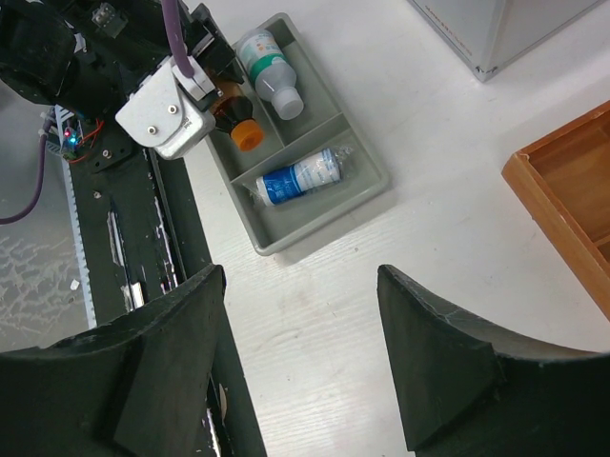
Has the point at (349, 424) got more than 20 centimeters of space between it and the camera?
Yes
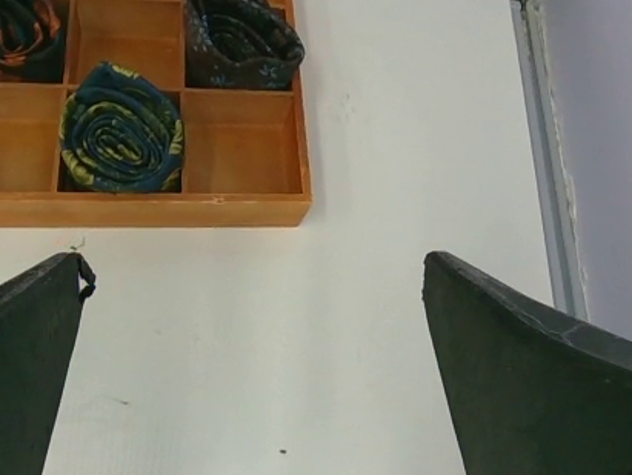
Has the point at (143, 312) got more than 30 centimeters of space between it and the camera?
Yes
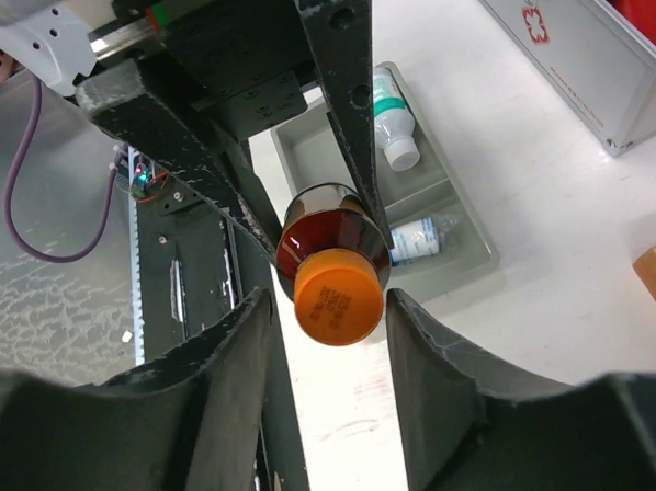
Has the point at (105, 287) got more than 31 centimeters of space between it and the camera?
Yes
